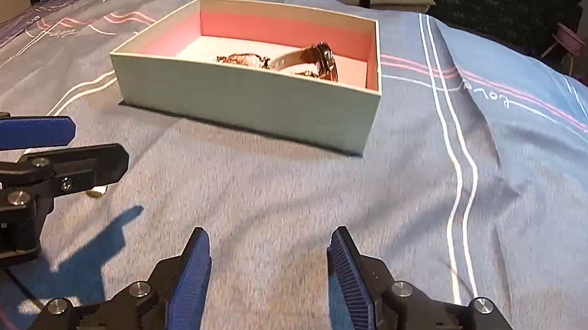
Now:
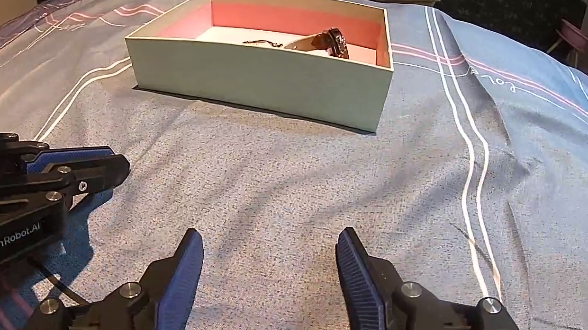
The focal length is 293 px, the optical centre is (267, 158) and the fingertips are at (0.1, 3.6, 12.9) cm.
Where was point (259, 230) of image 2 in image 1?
[239, 261]
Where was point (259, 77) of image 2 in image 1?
[244, 98]
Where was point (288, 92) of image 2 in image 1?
[274, 113]
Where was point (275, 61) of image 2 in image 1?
[260, 82]
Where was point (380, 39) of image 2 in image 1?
[371, 53]
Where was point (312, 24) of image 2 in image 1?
[302, 35]
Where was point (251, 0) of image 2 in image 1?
[240, 9]
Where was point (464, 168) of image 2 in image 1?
[451, 194]
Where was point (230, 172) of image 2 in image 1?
[212, 199]
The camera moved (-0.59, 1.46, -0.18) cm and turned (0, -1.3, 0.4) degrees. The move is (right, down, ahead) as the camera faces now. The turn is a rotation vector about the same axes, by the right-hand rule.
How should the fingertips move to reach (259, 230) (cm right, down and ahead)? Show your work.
Same point in image 1: (239, 261)
Lens distortion: too large to triangulate
Estimated depth ≈ 13.2 cm
Right of the camera = (x - centre x) × depth / focal length = (259 - 267) × 13.2 / 293 = -0.4 cm
Down from the camera = (y - centre y) × depth / focal length = (230 - 158) × 13.2 / 293 = 3.2 cm
Offset = (right, down, depth) - fingertips = (-0.4, 3.2, 13.2) - (0.1, 3.6, 12.9) = (-0.5, -0.4, 0.3) cm
Between the fingers? yes
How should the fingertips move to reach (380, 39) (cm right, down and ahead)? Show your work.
Same point in image 1: (371, 53)
Lens distortion: too large to triangulate
Estimated depth ≈ 25.5 cm
Right of the camera ≈ 11.0 cm
Down from the camera ≈ -11.6 cm
Offset = (right, down, depth) - fingertips = (11.0, -11.6, 25.5) - (0.1, 3.6, 12.9) = (10.9, -15.2, 12.6) cm
Between the fingers? no
